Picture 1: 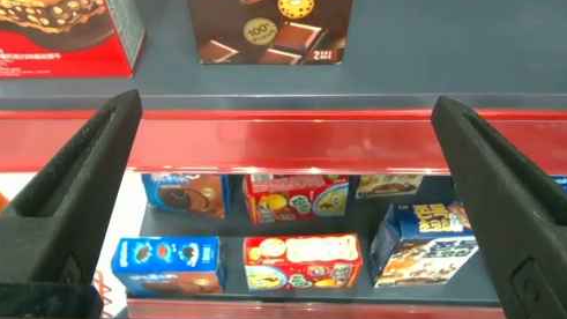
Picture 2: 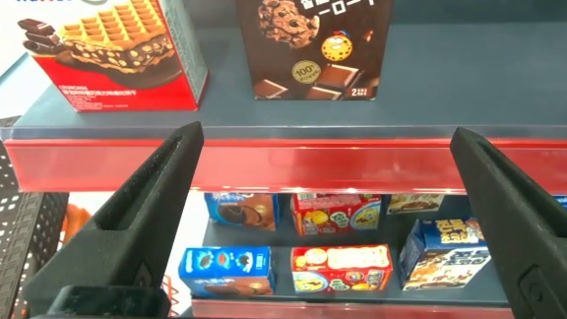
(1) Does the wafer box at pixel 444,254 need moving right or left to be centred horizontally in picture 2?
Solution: left
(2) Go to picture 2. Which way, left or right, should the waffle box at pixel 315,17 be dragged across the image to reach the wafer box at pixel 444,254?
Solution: right
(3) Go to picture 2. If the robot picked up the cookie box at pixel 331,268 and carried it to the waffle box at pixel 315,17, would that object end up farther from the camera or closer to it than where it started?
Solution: closer
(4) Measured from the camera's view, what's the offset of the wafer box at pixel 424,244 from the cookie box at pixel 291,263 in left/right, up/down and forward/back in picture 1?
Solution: right: 14.9 cm, then up: 3.6 cm, then back: 4.3 cm
